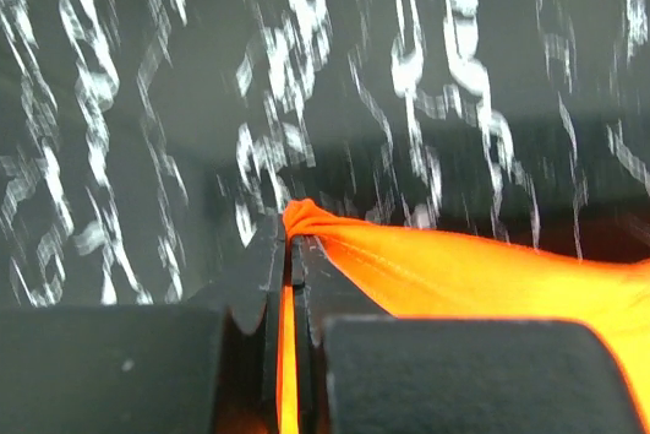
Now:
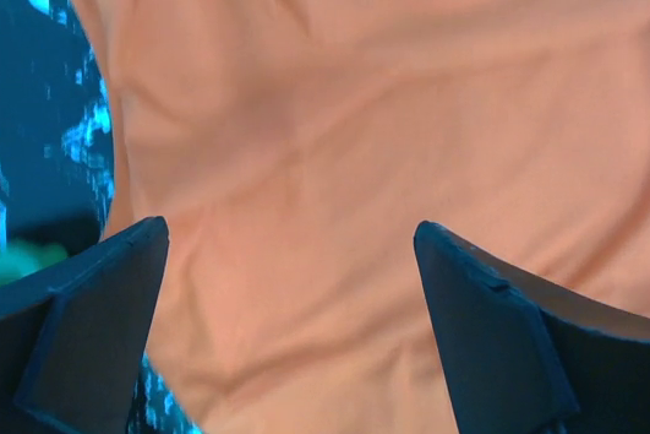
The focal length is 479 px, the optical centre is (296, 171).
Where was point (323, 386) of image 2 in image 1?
out of view
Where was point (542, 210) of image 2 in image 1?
out of view
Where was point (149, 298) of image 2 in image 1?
on the gripper
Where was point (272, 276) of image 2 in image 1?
out of view
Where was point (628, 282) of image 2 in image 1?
out of view
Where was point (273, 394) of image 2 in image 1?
out of view
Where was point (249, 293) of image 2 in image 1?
out of view
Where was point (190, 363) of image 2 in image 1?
out of view
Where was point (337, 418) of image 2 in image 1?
out of view
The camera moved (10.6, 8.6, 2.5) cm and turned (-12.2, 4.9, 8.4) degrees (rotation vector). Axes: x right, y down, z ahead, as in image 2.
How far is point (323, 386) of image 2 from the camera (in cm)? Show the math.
Same point in image 1: out of view, so can't triangulate
Estimated depth: about 32.1 cm
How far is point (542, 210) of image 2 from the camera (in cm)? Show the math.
Same point in image 1: out of view, so can't triangulate
Estimated depth: about 31.8 cm
